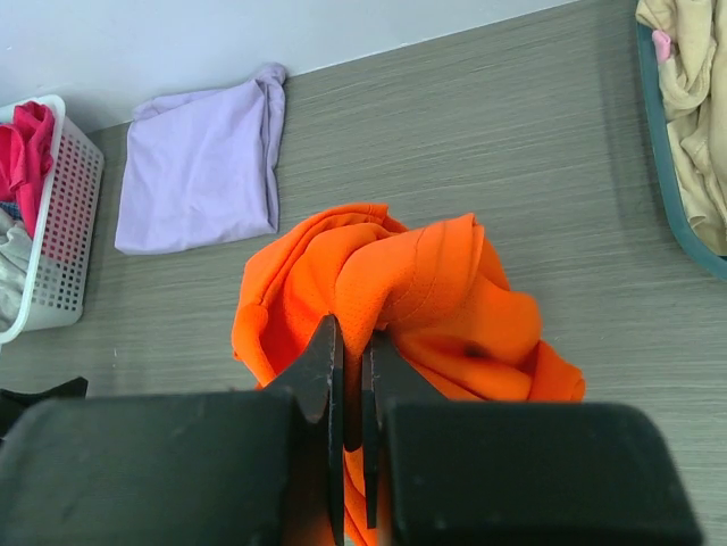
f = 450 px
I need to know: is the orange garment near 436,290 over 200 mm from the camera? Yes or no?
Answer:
No.
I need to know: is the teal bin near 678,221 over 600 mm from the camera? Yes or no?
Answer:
No.
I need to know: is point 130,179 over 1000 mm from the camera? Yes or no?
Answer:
No.
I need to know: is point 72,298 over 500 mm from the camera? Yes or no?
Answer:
Yes.
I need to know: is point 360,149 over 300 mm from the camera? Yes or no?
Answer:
Yes.
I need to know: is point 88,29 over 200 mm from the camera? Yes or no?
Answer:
Yes.
